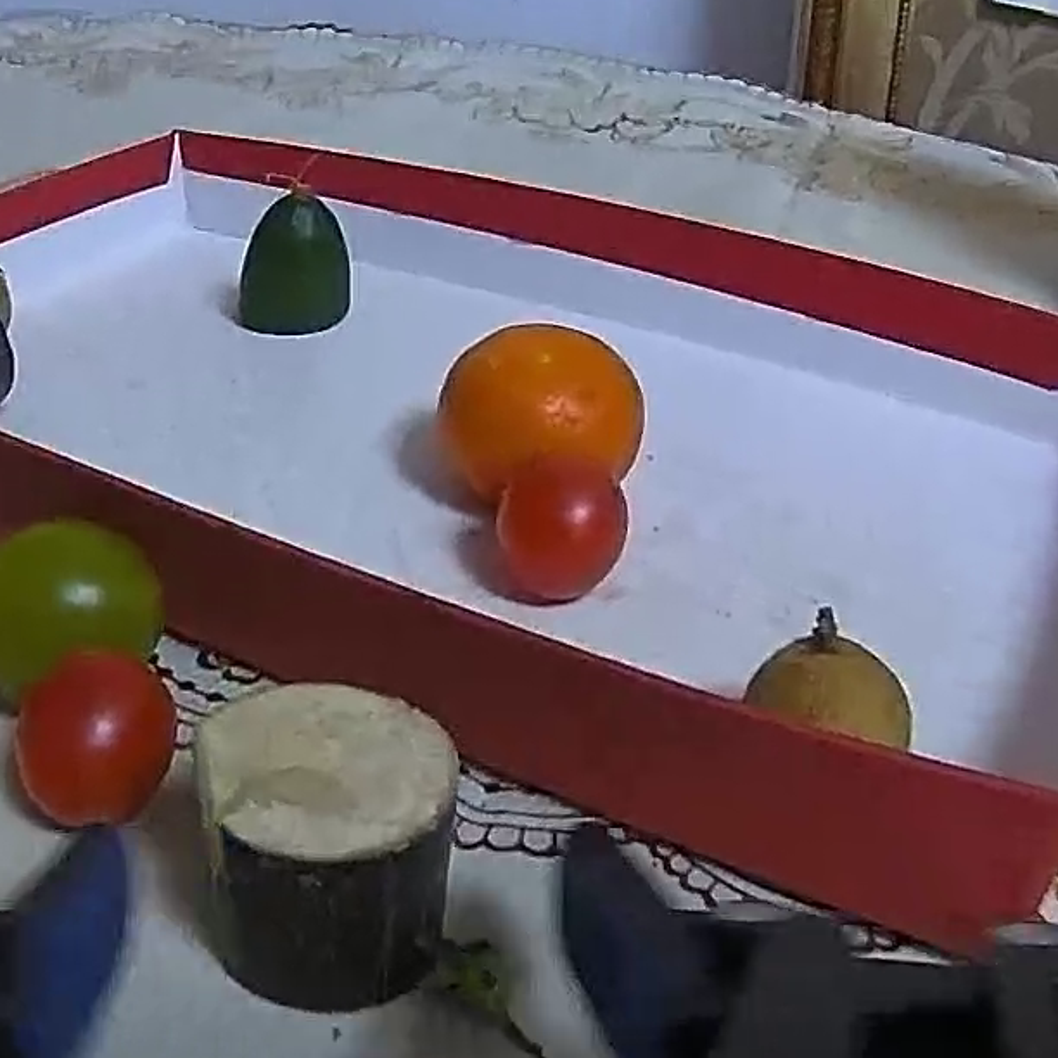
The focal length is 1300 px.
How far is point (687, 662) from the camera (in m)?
0.235
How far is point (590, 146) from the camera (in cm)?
53.4
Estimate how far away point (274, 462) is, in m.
0.297
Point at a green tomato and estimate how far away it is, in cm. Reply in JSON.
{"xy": [57, 586], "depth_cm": 21.2}
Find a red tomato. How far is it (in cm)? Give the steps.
Pixel: (555, 517)
Endpoints: (561, 455), (561, 600)
Size in the image = 600 − 455 = 145 px
True size ≈ 2.8 cm
Distance = focal length × true size ÷ size in the image = 1300 × 2.8 ÷ 145 = 25.1 cm
